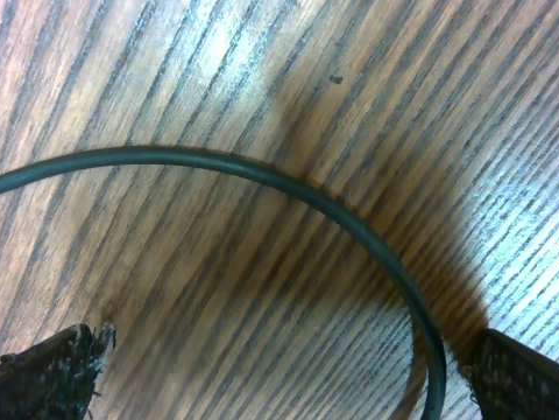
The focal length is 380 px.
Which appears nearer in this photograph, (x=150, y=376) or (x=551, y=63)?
(x=551, y=63)

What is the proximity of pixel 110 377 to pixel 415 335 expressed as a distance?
3.46 inches

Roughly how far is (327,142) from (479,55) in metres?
0.035

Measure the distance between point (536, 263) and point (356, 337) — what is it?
0.154 ft

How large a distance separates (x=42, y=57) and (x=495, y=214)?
10.9cm

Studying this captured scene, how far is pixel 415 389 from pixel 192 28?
0.345 feet

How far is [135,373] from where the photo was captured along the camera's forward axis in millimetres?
110

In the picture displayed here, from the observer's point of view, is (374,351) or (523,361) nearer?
(523,361)

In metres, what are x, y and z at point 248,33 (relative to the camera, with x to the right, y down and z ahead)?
(-0.006, -0.037, 0.079)

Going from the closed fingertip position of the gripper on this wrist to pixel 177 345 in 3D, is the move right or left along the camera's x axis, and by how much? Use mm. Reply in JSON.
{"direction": "left", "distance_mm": 31}

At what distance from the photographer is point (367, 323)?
0.317 feet

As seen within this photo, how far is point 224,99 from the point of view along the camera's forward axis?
0.084m

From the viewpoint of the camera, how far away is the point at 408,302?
9.3 centimetres

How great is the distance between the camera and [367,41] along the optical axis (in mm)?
77

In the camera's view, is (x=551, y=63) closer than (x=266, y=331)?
Yes

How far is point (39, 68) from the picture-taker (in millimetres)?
87

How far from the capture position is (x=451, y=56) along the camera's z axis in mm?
76

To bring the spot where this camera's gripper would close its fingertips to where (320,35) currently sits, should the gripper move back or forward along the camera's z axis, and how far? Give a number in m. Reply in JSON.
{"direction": "back", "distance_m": 0.017}

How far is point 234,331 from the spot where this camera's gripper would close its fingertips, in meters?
0.017

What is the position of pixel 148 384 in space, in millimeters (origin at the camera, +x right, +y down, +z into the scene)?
(-38, 51, 111)

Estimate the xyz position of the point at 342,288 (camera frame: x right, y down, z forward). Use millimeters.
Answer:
(16, 20, 95)

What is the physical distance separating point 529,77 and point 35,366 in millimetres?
112

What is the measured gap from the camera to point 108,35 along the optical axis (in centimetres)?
8.3

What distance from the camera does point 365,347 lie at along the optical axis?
9.9cm

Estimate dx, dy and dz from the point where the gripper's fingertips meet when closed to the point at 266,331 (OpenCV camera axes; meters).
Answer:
(-0.006, -0.002, 0.006)
